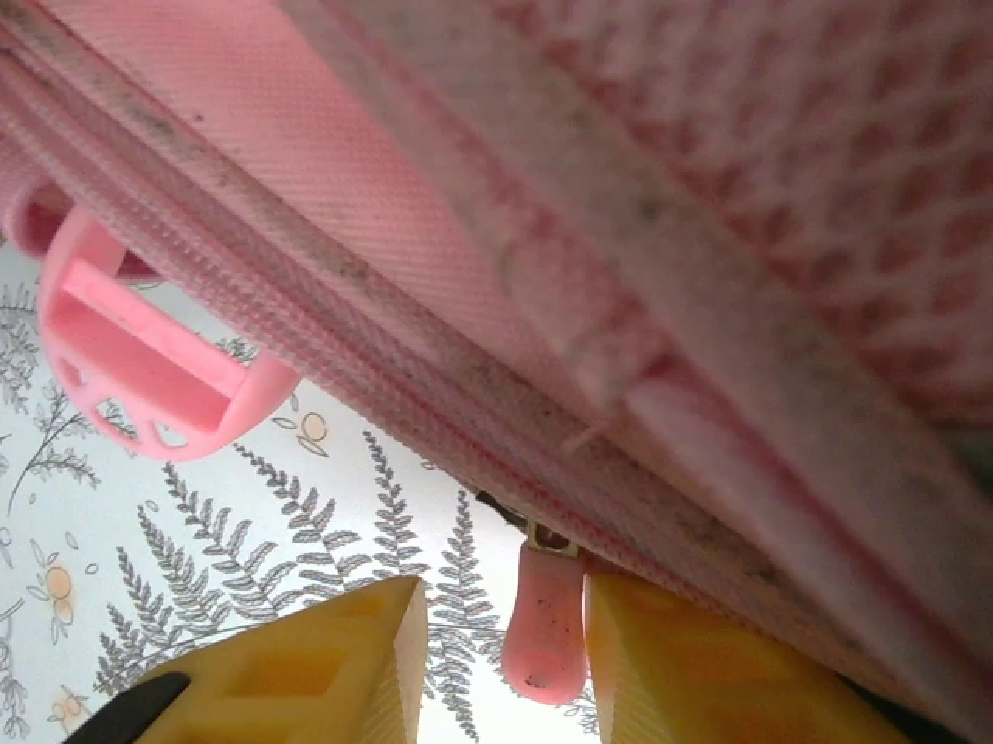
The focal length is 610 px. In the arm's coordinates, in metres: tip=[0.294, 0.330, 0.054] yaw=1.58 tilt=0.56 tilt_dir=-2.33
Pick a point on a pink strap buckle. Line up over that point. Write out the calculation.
Pink strap buckle: at (140, 365)
Where the gripper would land: (532, 578)
Gap right in the picture ≈ -0.044 m
Gap up in the picture ≈ 0.038 m
Picture right, in the arm's axes = (cos(yaw), sin(yaw)) = (cos(1.58), sin(1.58)) = (-0.009, 1.000)
Picture up, in the arm's axes = (-sin(yaw), cos(yaw)) = (-1.000, -0.009)
Move = gap right × picture right + gap up × picture up = -0.044 × (-0.009, 1.000) + 0.038 × (-1.000, -0.009) = (-0.038, -0.044) m
Target = tip + move = (0.294, 0.330) + (-0.038, -0.044) = (0.256, 0.286) m
Length of the move = √((-0.038)² + (-0.044)²) = 0.058 m
Lined up before the move (within 0.02 m)? 0.058 ≥ 0.02, so no
